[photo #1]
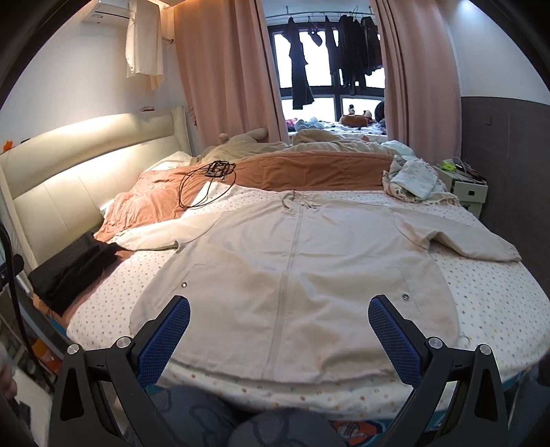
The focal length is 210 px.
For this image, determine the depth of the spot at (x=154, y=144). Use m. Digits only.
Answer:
1.35
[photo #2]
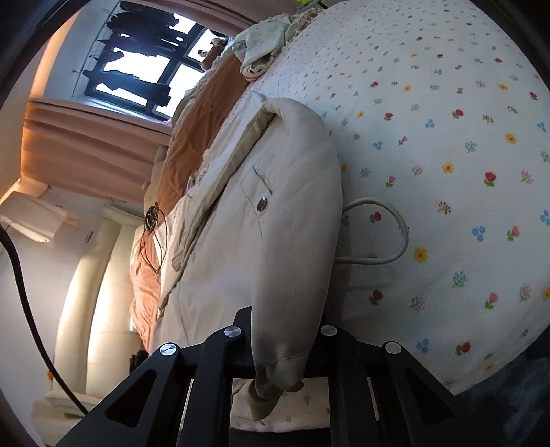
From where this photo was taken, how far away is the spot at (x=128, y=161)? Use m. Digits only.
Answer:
1.40
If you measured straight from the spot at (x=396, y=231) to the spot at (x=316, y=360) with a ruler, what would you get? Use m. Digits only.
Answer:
0.07
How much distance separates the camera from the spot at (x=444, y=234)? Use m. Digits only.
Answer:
0.08
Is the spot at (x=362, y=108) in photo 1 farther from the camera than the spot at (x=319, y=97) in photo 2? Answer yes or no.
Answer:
Yes.
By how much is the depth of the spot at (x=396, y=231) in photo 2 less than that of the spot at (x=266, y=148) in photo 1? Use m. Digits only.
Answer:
1.29
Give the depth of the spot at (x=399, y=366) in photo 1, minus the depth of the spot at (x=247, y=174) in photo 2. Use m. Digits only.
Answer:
-0.20
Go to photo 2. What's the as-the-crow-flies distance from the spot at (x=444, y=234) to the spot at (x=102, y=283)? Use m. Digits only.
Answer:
1.76
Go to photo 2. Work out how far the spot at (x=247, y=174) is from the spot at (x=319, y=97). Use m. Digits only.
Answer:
0.14
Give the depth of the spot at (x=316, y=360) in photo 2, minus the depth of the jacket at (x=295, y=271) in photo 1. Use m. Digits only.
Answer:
-0.36
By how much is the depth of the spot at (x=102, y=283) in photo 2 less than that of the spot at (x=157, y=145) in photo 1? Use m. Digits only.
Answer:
0.25
